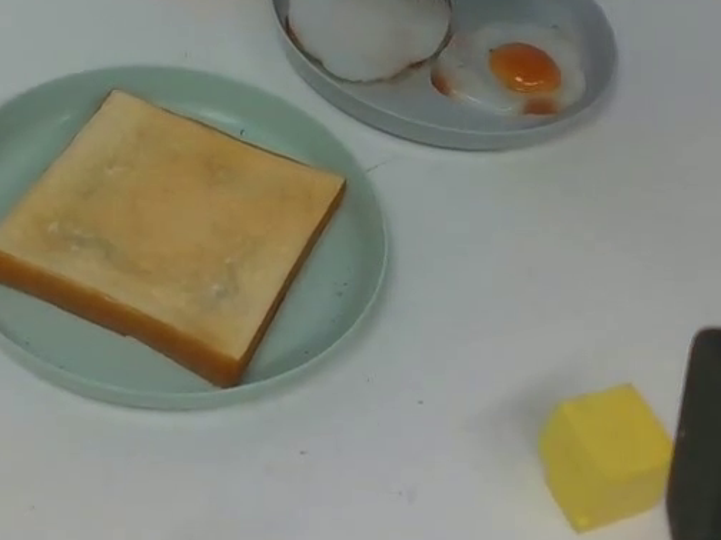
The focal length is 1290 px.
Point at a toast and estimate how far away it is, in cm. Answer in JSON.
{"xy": [158, 236], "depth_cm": 54.4}
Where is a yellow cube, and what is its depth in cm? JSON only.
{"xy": [602, 443], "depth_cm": 47.8}
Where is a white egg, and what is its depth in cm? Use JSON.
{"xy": [368, 29], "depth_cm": 69.3}
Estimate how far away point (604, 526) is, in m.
0.494
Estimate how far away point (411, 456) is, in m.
0.507
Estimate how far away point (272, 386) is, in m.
0.505
